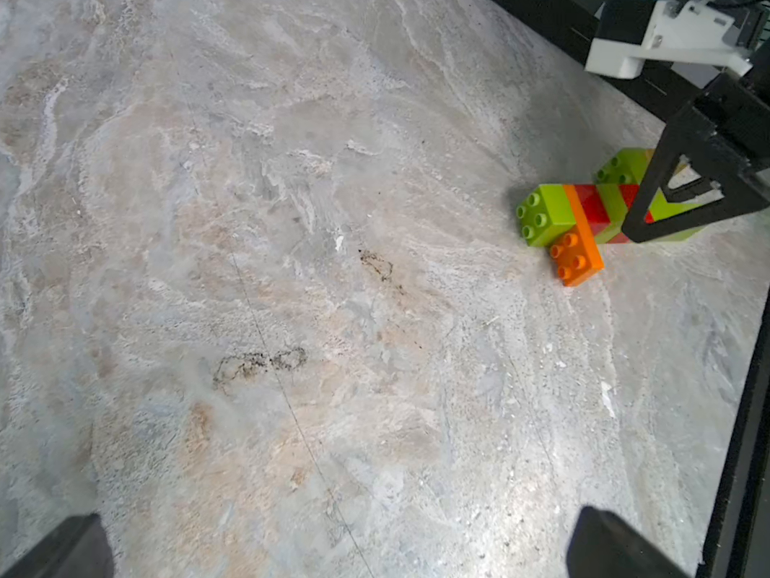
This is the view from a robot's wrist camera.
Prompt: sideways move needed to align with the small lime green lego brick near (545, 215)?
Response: Right: 148 mm

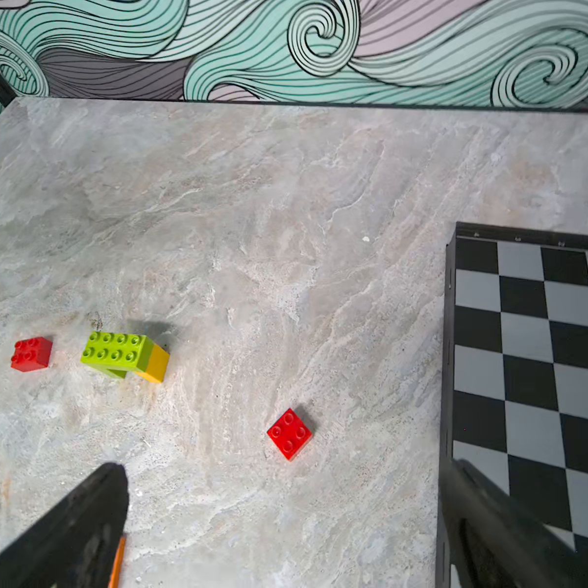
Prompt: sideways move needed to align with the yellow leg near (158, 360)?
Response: Left: 132 mm

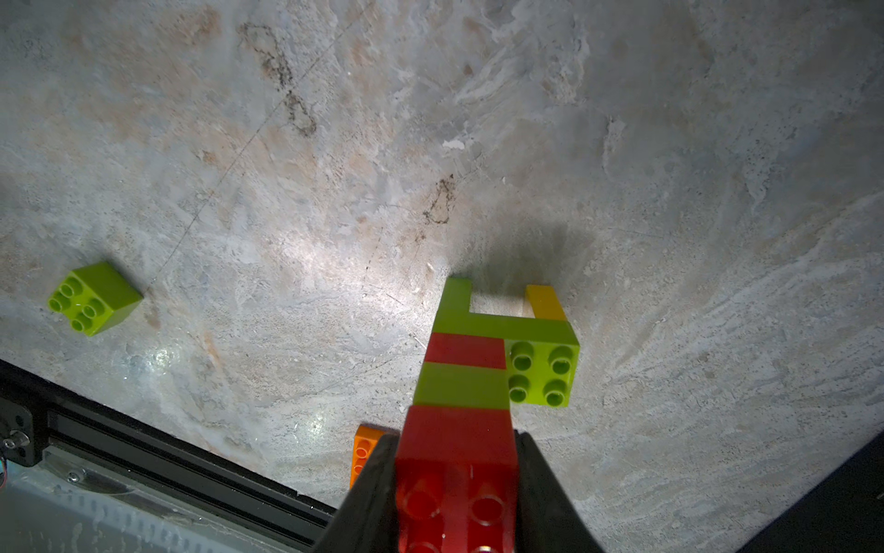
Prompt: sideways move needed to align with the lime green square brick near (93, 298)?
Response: Left: 223 mm

